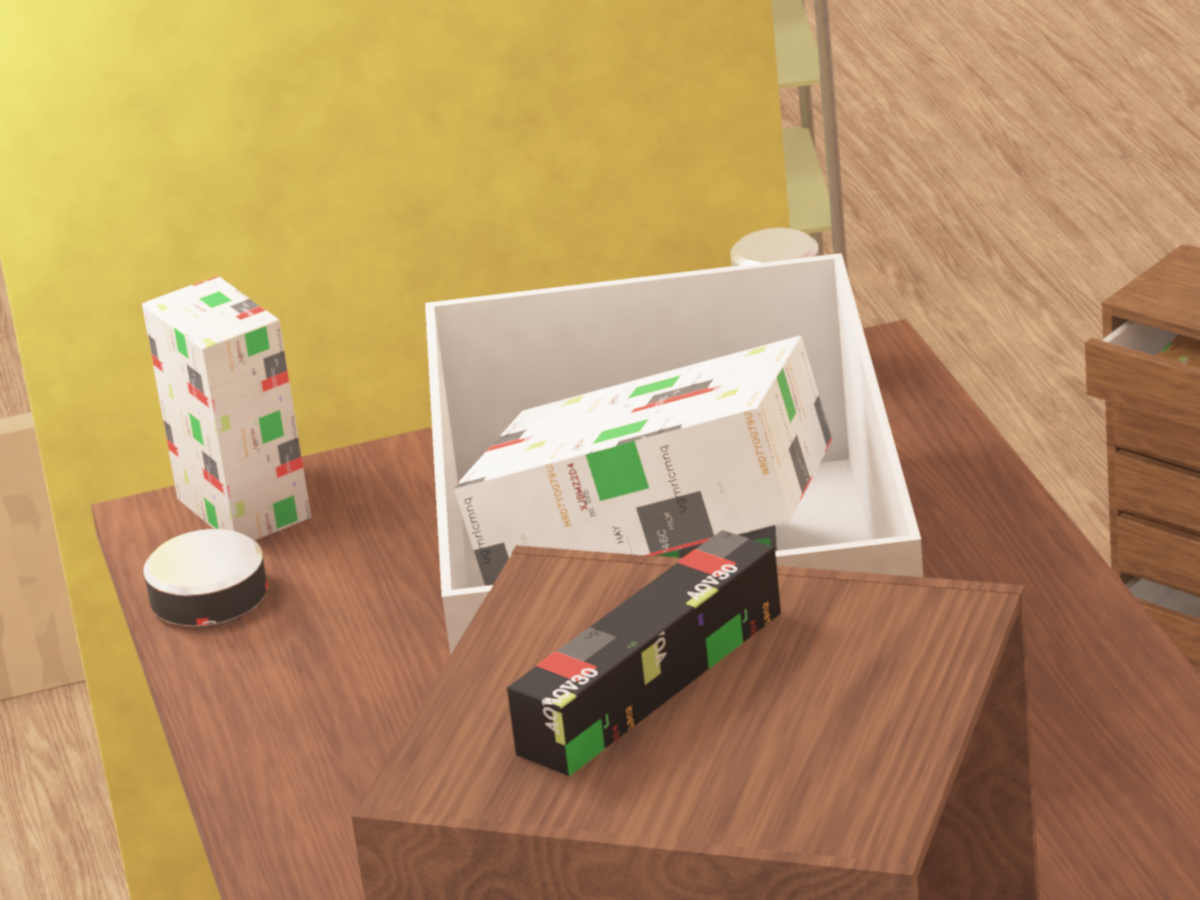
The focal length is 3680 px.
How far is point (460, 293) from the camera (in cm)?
316.6
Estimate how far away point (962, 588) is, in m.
2.08
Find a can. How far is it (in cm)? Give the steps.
Location: (205, 578)
Edges: (147, 588), (264, 568)
Apparent size = sqrt((264 - 147)**2 + (588 - 568)**2) = 119 px
True size ~ 8.4 cm
Distance = focal length * true size / apparent size = 3680 * 8.4 / 119 = 259.8 cm
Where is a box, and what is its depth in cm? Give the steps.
Location: (643, 652)
Edges: (613, 609), (677, 692)
Apparent size = sqrt((677 - 613)**2 + (692 - 609)**2) = 105 px
True size ~ 5.7 cm
Distance = focal length * true size / apparent size = 3680 * 5.7 / 105 = 199.8 cm
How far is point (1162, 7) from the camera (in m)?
5.64
